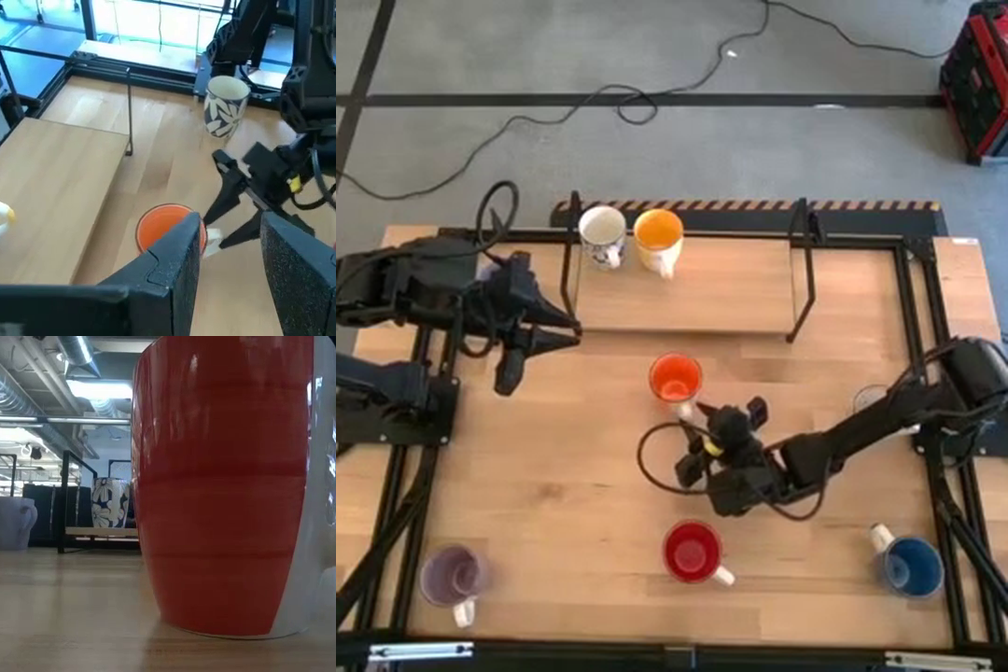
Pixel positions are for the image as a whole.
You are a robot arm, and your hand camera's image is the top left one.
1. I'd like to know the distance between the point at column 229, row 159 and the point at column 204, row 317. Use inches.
Roughly 8.5 in.
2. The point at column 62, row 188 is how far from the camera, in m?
That's 0.476 m.
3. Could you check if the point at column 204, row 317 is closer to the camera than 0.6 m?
Yes.
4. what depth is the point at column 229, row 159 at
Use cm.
41.9 cm.
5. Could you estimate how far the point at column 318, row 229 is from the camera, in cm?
49.8 cm.
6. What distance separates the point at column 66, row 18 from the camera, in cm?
282.2 cm.
